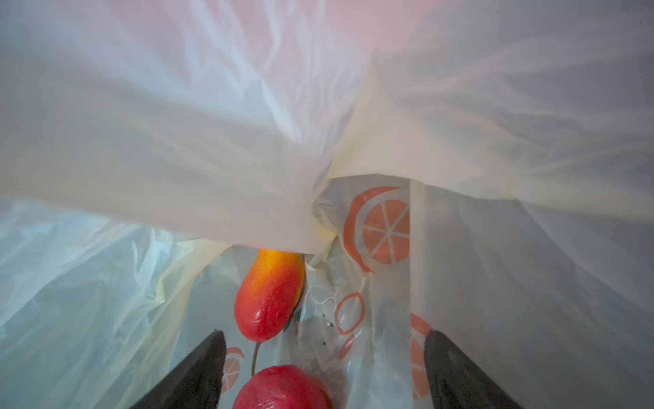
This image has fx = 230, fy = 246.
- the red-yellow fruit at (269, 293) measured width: 4.9cm
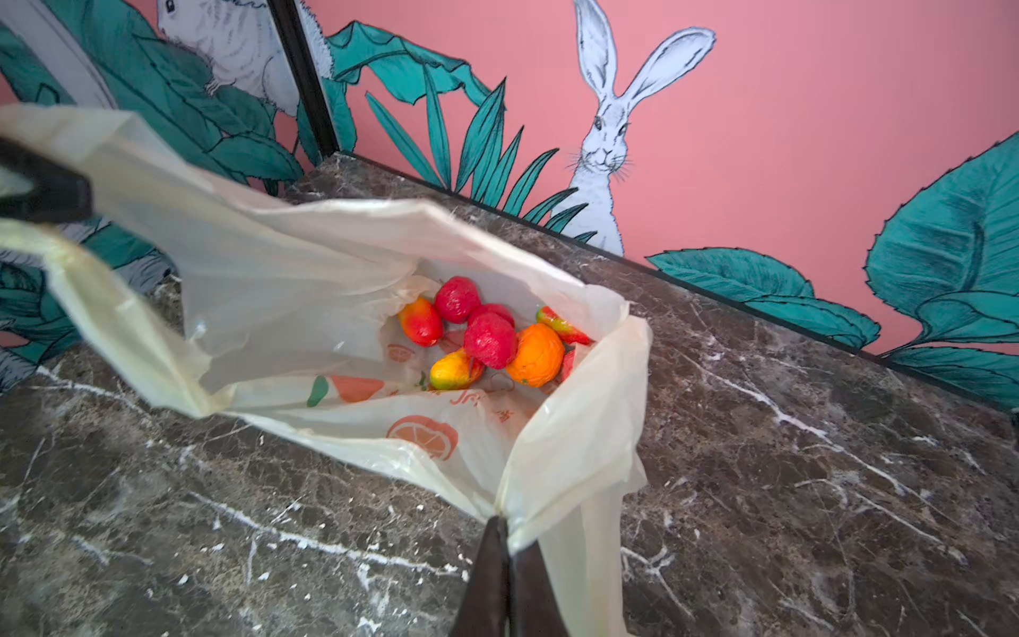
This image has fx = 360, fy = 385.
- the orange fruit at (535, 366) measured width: 5.2cm
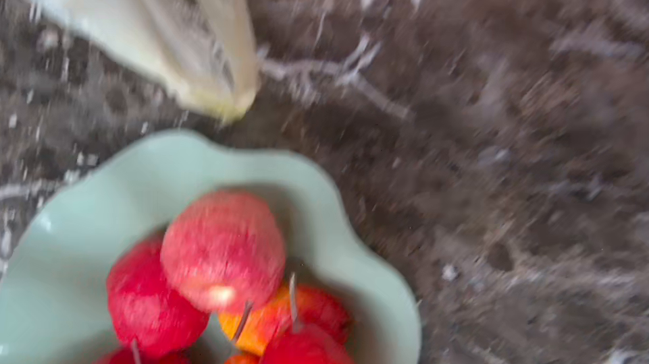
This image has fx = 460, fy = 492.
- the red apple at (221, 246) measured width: 5.6cm
